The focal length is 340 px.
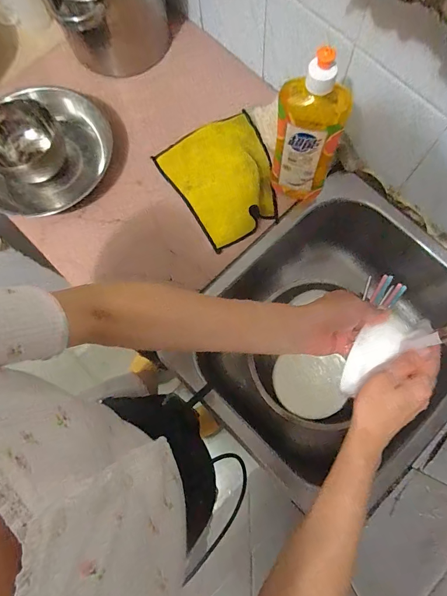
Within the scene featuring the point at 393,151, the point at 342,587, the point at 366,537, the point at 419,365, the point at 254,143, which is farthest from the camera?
the point at 254,143

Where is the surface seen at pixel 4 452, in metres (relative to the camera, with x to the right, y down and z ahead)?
(-0.121, 0.086, 0.192)

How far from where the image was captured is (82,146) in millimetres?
592

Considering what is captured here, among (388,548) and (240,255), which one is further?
(240,255)

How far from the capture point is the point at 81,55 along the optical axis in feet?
1.960

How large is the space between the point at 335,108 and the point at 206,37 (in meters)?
0.348

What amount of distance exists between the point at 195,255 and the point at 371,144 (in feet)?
0.993

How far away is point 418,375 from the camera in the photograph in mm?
325

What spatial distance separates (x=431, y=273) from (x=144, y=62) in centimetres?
60.3

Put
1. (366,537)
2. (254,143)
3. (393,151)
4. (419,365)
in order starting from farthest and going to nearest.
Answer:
(254,143), (393,151), (366,537), (419,365)

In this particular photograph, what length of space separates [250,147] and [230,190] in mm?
77

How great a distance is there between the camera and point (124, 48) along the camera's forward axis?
23.01 inches

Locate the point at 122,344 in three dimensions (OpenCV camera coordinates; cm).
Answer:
(-9.7, 4.6, 33.4)

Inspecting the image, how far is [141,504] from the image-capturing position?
0.265m

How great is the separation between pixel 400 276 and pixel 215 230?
0.320 m

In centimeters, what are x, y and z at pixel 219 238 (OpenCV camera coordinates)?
(-0.5, -8.9, 51.9)

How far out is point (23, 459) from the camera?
196 mm

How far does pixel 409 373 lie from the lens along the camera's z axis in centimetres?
32.7

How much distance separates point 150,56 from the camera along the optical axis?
608mm

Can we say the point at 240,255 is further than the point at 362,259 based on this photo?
No

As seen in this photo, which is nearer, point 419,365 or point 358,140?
point 419,365

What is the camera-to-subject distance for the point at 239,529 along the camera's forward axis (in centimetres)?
77.9

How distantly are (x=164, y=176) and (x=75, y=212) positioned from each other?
14.9 cm
